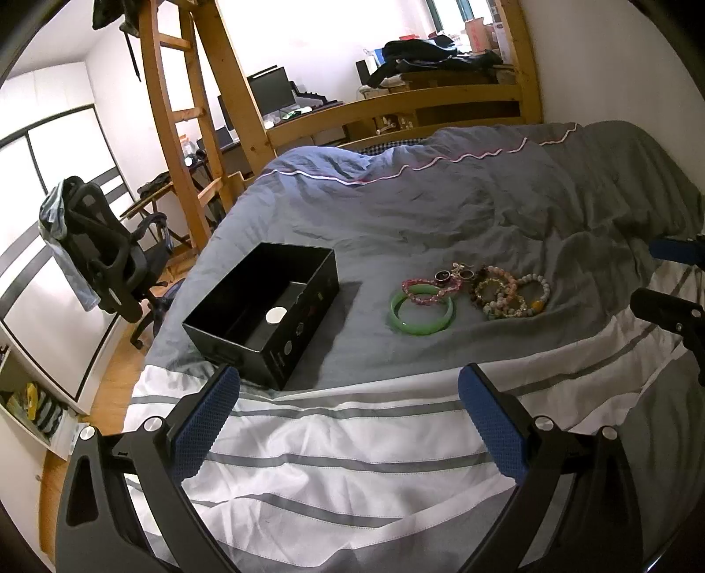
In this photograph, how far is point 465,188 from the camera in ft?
1.447

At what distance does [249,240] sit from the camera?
449 mm

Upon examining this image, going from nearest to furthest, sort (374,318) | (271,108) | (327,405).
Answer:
(327,405), (374,318), (271,108)

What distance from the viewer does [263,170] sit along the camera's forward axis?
0.607 meters

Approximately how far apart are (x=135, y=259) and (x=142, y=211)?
1021 millimetres

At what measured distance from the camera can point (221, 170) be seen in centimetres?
79.9

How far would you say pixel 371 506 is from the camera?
0.159 metres

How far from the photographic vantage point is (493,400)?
0.079 meters

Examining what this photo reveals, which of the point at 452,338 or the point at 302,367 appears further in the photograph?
the point at 302,367

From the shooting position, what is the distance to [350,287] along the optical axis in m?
0.369

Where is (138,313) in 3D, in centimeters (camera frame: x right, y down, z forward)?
(-112.3, 10.5, 112.1)

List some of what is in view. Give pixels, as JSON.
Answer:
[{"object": "white round disc", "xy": [276, 316]}]

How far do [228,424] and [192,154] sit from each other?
1.808 metres

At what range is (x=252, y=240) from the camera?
1.482 feet

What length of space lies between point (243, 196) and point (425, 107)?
77.8cm

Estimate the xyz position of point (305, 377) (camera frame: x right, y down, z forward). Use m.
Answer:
(-0.047, 0.087, 0.273)

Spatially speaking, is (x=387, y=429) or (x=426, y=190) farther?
(x=426, y=190)

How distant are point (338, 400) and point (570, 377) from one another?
0.224 m
